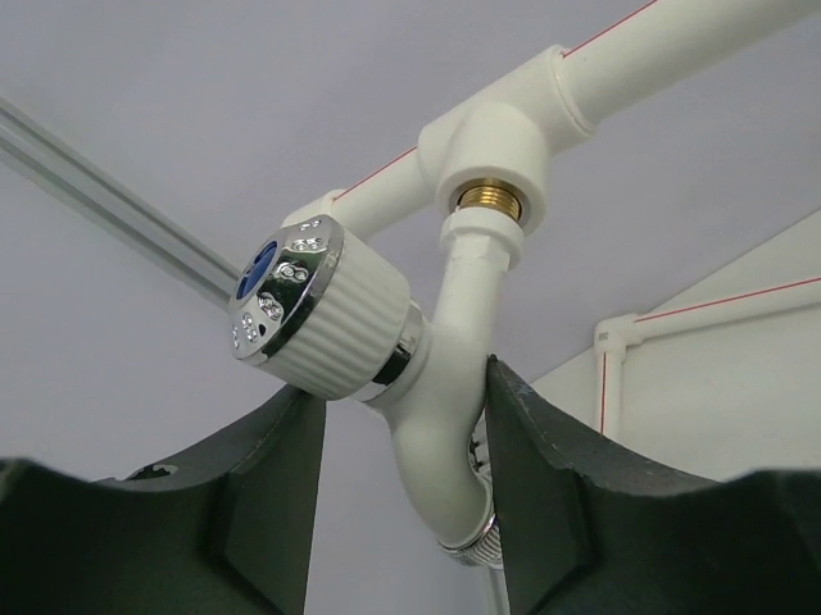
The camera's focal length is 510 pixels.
(1) How far to the side of the end effector does the white faucet @ (449,333) lie?
Solution: Approximately 0.011 meters to the right.
(2) For this image, determine the depth of the white faucet @ (449,333).
Solution: The depth is 0.135 meters.
